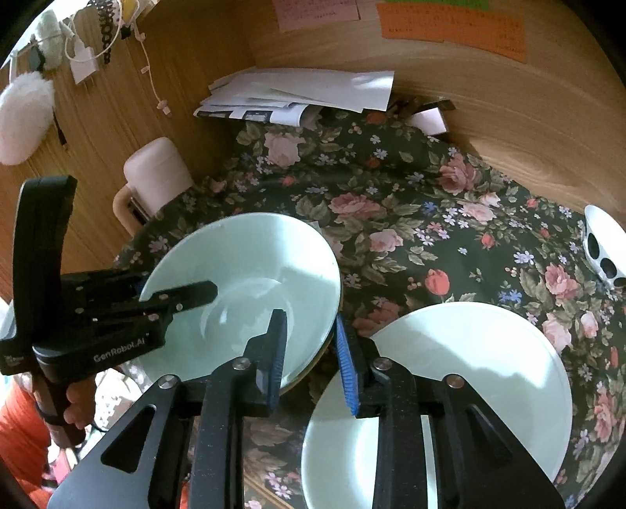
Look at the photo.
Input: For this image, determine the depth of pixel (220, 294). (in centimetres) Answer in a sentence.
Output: Pixel (220, 294) appears at a camera distance of 18.4 cm.
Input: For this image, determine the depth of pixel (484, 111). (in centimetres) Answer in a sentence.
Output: Pixel (484, 111) appears at a camera distance of 21.9 cm.
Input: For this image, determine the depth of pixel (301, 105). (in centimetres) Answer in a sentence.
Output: Pixel (301, 105) appears at a camera distance of 21.8 cm.
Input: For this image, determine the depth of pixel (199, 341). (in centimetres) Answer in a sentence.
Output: Pixel (199, 341) appears at a camera distance of 16.2 cm.
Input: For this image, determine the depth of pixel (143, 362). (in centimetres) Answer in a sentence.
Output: Pixel (143, 362) appears at a camera distance of 11.6 cm.
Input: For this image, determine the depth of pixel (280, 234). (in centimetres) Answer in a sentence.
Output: Pixel (280, 234) appears at a camera distance of 17.3 cm.
